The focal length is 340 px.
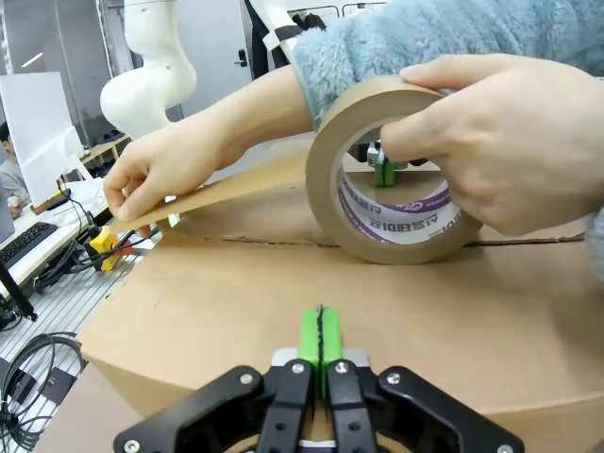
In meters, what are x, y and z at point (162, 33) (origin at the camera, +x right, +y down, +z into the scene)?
(-0.276, -0.395, 0.539)

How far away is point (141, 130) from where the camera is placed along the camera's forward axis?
577 mm

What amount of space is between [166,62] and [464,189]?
659 millimetres

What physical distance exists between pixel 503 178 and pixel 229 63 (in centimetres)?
396.6

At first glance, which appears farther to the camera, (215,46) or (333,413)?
(215,46)

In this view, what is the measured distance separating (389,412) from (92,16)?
151.68 inches

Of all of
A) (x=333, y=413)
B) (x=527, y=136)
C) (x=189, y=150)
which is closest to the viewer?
(x=333, y=413)

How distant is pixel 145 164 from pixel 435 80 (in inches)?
8.68

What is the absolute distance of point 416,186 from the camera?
0.280 meters

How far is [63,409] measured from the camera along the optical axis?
23.7 cm

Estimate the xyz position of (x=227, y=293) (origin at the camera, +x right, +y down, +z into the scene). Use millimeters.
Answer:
(-47, 37, 204)

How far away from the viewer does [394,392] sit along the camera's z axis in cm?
9.1

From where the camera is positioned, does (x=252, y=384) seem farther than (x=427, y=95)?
No

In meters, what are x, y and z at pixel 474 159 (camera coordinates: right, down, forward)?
(0.075, -0.033, 0.131)

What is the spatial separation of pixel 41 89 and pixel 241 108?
1.043 m

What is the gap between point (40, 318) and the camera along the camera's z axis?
56.6 cm

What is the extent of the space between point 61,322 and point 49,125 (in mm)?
706

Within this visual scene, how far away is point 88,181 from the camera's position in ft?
3.242

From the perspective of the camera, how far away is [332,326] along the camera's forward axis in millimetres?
133

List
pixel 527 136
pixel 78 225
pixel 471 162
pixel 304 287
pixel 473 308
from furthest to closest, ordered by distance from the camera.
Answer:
pixel 78 225, pixel 304 287, pixel 473 308, pixel 471 162, pixel 527 136

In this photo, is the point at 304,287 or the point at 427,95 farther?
the point at 304,287

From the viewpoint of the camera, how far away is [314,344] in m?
0.122

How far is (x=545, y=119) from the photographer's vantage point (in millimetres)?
105
